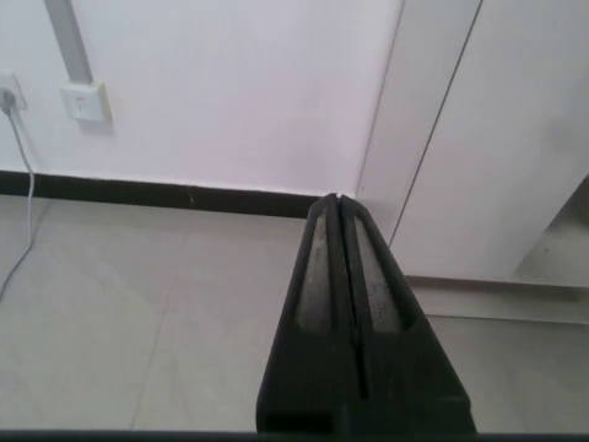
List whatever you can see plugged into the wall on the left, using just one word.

Cable

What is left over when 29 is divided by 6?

5 is left over

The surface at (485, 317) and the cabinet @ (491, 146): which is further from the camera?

The surface at (485, 317).

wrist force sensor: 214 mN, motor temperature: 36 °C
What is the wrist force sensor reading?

214 mN

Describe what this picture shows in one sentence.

A dark gripper points out over a pale, shiny floor towards a white wall, with tall pale panels on the right.

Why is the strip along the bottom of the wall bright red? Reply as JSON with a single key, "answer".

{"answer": "The strip along the bottom of the wall is not bright red; it is a very dark colour, close to black."}

